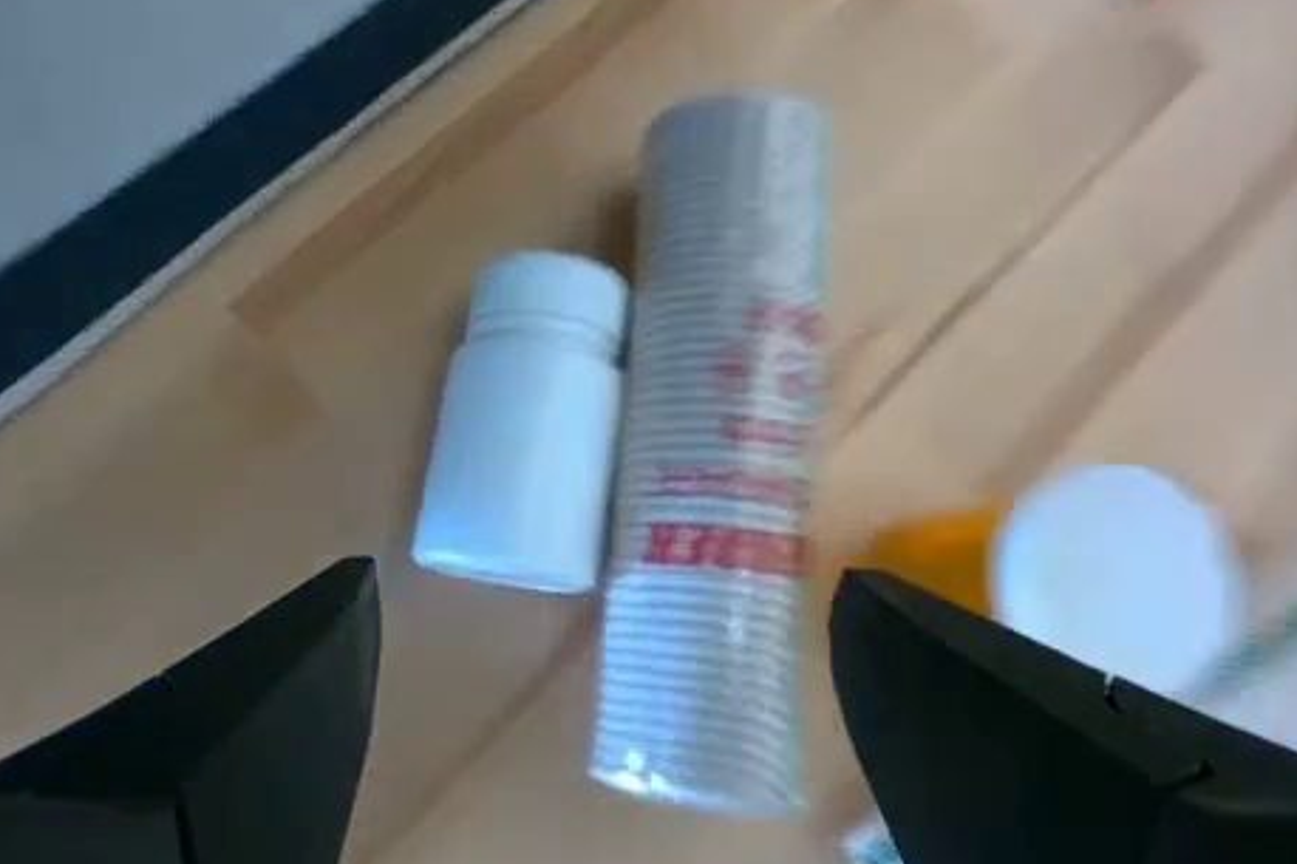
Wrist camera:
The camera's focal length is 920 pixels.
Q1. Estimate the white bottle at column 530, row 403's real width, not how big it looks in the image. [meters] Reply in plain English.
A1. Around 0.041 meters, I'd say.

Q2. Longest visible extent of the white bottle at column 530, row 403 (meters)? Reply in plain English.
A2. I'd say 0.074 meters.

